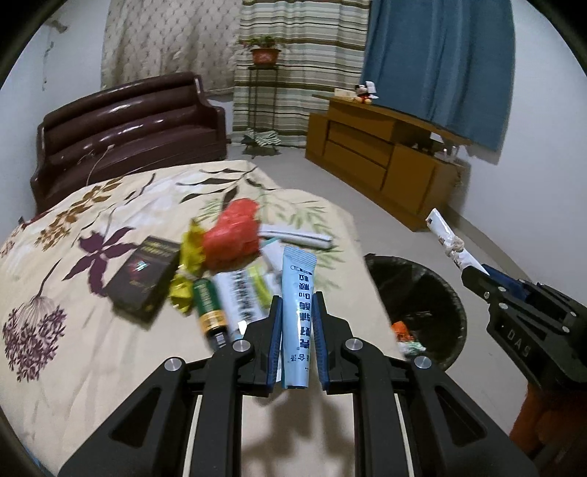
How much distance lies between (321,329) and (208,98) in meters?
2.811

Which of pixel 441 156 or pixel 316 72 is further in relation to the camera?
pixel 316 72

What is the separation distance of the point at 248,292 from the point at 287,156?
7.415ft

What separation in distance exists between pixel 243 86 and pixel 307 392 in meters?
2.686

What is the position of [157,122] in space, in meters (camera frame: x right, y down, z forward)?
(-1.356, -1.213, 1.638)

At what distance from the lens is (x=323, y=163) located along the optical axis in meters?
1.960

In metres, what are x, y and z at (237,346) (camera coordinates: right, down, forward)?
(-0.022, 0.037, 0.076)

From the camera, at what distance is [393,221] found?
143.3 centimetres

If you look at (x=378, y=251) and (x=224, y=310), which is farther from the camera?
(x=378, y=251)

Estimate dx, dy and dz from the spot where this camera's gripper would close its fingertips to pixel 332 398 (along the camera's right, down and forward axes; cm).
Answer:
(2.6, 7.5, 0.5)

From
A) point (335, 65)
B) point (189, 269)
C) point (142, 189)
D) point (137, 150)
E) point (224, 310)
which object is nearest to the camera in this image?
point (224, 310)

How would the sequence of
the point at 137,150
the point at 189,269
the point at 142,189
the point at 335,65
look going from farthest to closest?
the point at 335,65
the point at 137,150
the point at 142,189
the point at 189,269

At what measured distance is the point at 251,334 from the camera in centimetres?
8.7

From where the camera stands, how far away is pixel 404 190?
4.320 ft

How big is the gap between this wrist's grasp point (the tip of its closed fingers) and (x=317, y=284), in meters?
0.085

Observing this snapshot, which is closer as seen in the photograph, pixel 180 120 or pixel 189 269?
pixel 189 269

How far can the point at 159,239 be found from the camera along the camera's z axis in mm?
213

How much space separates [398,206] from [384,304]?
1.171 meters

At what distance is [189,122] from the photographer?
6.097 feet

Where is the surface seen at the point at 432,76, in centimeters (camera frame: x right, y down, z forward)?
(107.9, -136.2, 115.6)

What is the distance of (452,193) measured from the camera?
145.5 centimetres

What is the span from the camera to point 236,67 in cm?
188.1

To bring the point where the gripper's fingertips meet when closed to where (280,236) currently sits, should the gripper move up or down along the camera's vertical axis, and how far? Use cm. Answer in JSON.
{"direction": "up", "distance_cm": 4.7}

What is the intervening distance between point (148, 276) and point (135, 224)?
0.137m

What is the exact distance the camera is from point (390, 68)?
55.94 inches

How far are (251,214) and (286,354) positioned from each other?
17.2 centimetres

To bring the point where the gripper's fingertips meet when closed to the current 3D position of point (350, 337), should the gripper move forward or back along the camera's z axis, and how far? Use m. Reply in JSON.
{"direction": "back", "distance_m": 0.045}
